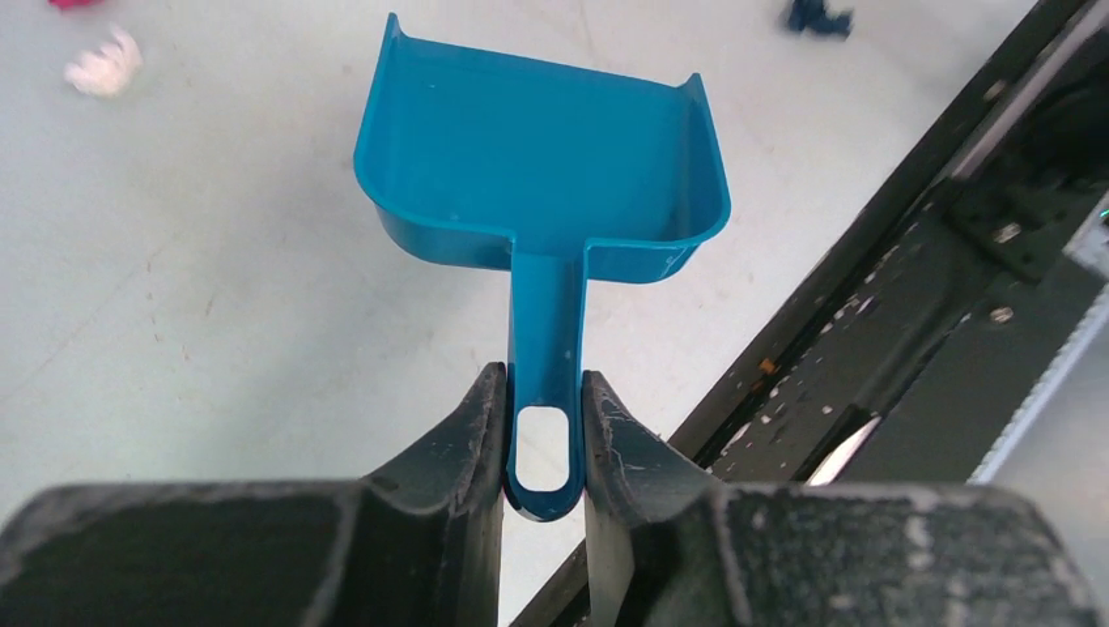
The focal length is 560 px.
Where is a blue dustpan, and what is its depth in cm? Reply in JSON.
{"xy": [540, 170], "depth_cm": 19.7}
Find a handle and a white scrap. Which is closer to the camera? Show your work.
Handle: pixel (548, 277), depth ≈ 15.0 cm
White scrap: pixel (102, 72), depth ≈ 35.7 cm
Comparison: 15.0 < 35.7
Answer: handle
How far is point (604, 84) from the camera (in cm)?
22.4
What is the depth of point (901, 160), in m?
0.381
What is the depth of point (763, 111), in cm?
38.4
